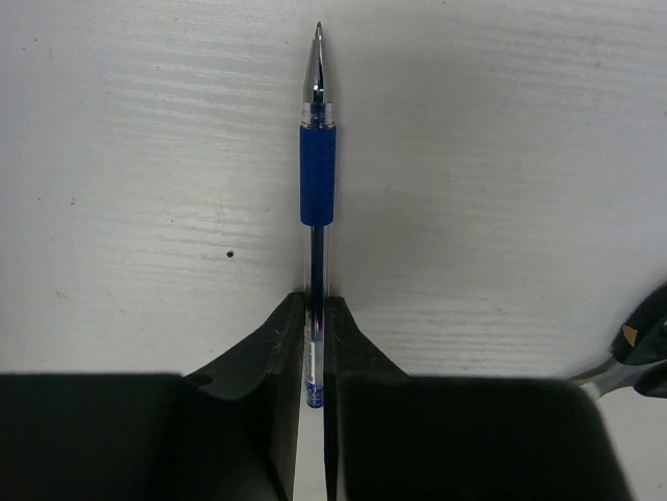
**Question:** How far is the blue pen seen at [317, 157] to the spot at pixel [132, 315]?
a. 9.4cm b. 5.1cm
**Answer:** a

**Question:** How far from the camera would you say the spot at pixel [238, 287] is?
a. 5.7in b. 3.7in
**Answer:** a

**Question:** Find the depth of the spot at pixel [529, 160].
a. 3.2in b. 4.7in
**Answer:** b

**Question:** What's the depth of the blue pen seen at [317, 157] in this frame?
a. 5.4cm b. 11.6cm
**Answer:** b

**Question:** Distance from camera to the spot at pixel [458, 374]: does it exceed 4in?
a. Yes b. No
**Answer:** a

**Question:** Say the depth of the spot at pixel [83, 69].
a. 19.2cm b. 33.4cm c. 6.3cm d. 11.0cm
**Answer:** d

